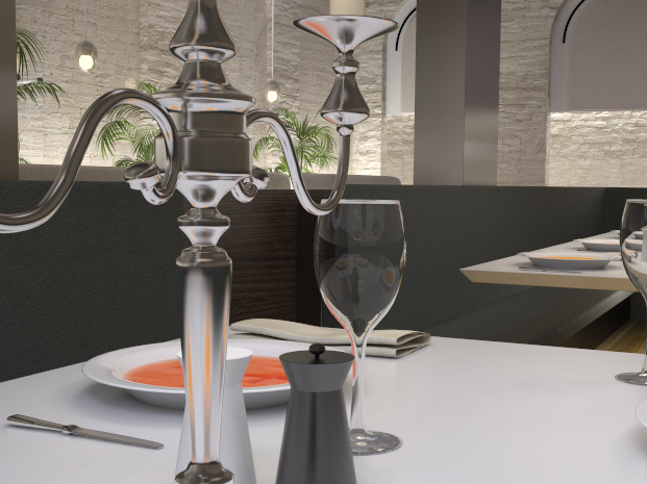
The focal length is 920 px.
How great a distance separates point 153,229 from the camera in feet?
6.87

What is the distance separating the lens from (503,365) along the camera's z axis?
1239mm

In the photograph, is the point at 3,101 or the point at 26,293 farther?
the point at 3,101

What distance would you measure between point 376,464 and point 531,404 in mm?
288

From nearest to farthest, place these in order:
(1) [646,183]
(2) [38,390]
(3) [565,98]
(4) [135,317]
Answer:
(2) [38,390]
(4) [135,317]
(3) [565,98]
(1) [646,183]

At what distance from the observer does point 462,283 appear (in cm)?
397

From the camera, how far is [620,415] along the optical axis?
0.97 meters

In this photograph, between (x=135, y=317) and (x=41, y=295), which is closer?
(x=41, y=295)

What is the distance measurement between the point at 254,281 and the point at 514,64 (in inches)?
373

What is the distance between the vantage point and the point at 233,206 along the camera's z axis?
2.68 m

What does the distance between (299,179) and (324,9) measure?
1127cm

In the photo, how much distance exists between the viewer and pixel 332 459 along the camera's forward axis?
2.29 ft

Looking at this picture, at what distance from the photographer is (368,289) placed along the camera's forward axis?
82 centimetres

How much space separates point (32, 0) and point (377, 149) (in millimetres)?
6074

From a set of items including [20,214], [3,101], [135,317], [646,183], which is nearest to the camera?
[20,214]

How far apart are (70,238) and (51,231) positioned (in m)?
0.05

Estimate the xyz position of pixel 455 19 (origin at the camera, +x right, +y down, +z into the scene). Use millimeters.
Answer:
(774, -1301, 5385)

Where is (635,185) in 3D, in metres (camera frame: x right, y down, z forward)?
(4.26, -0.77, 12.40)

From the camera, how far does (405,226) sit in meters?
3.42

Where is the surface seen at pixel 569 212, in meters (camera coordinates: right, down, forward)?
(1.61, -0.19, 5.96)

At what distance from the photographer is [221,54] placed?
0.46 m

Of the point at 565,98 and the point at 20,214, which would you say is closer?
the point at 20,214

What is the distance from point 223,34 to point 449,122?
16.7 ft
